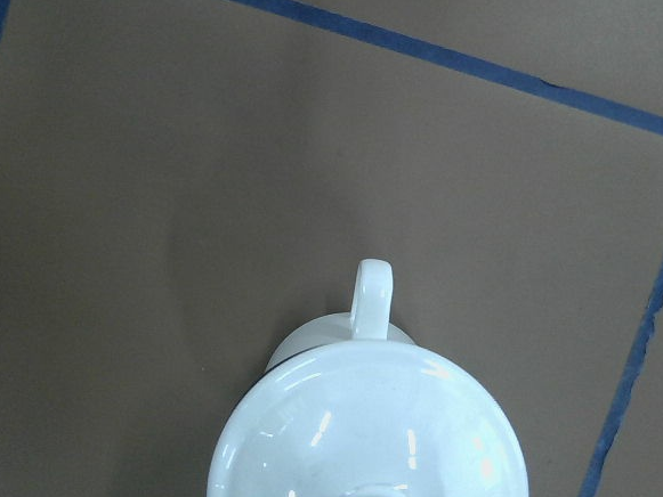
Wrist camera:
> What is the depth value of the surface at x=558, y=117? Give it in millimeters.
It's 293mm away.
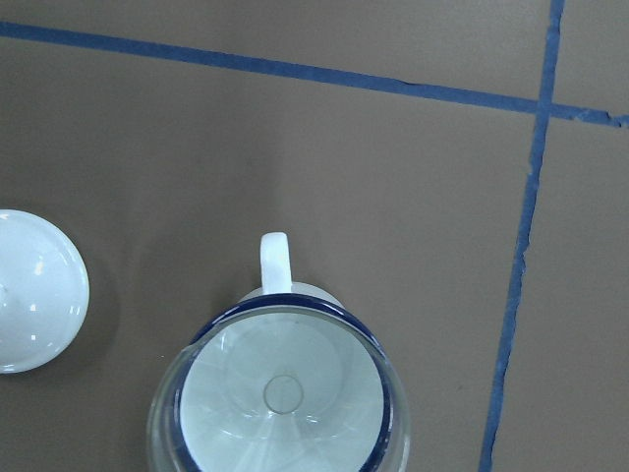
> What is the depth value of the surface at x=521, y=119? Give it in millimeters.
It's 317mm away.
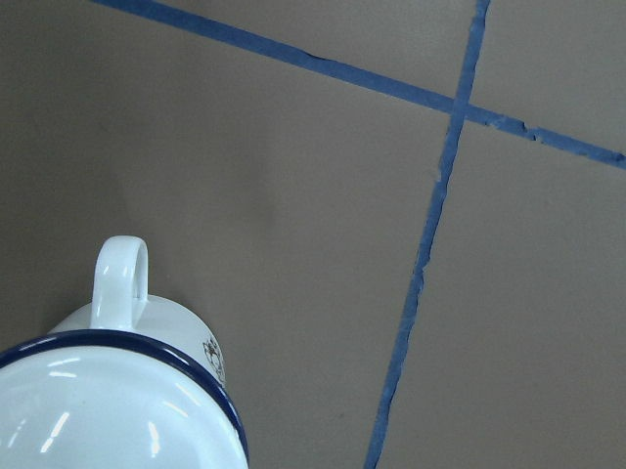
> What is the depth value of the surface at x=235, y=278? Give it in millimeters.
It's 263mm away.
